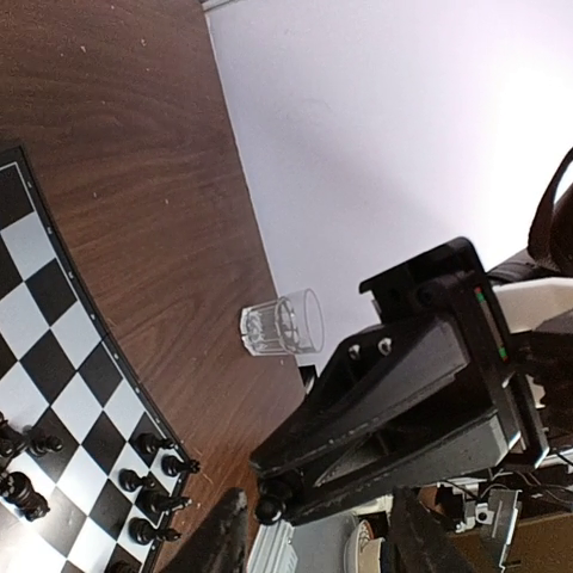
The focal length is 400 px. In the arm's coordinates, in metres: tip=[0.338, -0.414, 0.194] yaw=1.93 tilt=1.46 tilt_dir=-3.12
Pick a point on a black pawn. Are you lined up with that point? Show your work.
Black pawn: at (174, 466)
Where the gripper would land if lowered straight down: (321, 506)
Error right in the picture ≈ 0.142 m (measured in the arm's xy plane; from this camera angle, the point appears left of the landing spot)
Error up in the picture ≈ 0.077 m
Picture right, in the arm's axes = (cos(yaw), sin(yaw)) = (cos(1.93), sin(1.93)) = (-0.352, 0.936)
Picture up, in the arm's axes = (-sin(yaw), cos(yaw)) = (-0.936, -0.352)
Move = error right × picture right + error up × picture up = 0.142 × (-0.352, 0.936) + 0.077 × (-0.936, -0.352) = (-0.122, 0.106) m
New position = tip + move = (0.338, -0.414) + (-0.122, 0.106) = (0.216, -0.308) m
Length of the move = √((-0.122)² + 0.106²) = 0.162 m
Lined up (within 0.02 m)? 0.162 ≥ 0.02, so no
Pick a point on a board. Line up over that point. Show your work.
Board: at (20, 345)
Where the gripper would land if lowered straight down: (321, 506)
Error right in the picture ≈ -0.013 m
Error up in the picture ≈ 0.075 m
Picture right, in the arm's axes = (cos(yaw), sin(yaw)) = (cos(1.93), sin(1.93)) = (-0.352, 0.936)
Picture up, in the arm's axes = (-sin(yaw), cos(yaw)) = (-0.936, -0.352)
Move = error right × picture right + error up × picture up = -0.013 × (-0.352, 0.936) + 0.075 × (-0.936, -0.352) = (-0.066, -0.039) m
New position = tip + move = (0.338, -0.414) + (-0.066, -0.039) = (0.272, -0.453) m
Length of the move = √((-0.066)² + (-0.039)²) = 0.077 m
Lined up before the move (within 0.02 m)? 0.077 ≥ 0.02, so no
